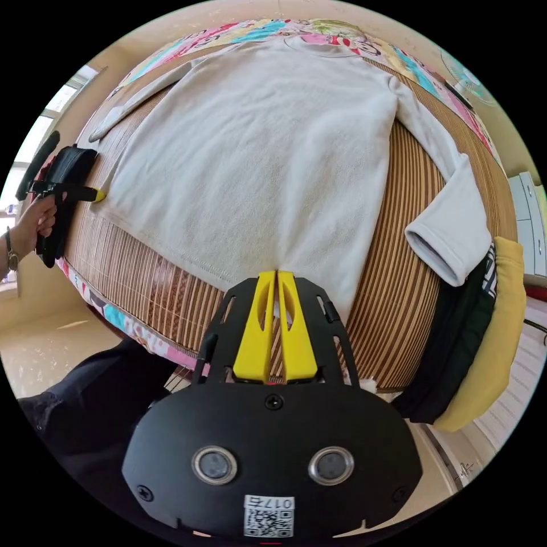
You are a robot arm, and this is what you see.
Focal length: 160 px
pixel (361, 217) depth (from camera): 0.18 m.
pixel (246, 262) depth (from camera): 0.19 m.
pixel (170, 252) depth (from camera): 0.20 m.
